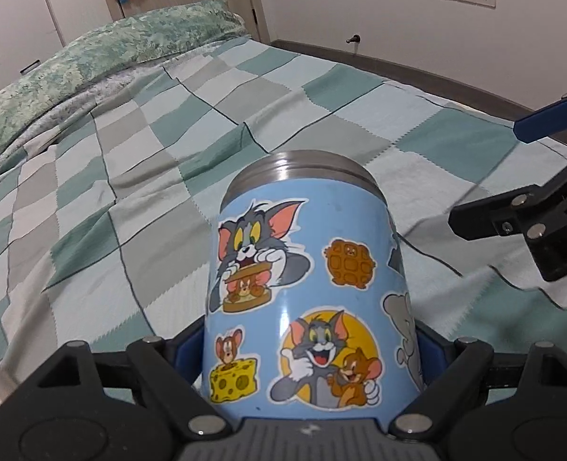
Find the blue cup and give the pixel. (309, 298)
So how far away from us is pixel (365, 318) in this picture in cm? The picture puts pixel (365, 318) at a depth of 9.8 cm.
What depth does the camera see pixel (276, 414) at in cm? In this image, the depth of pixel (276, 414) is roughly 8.3 cm.
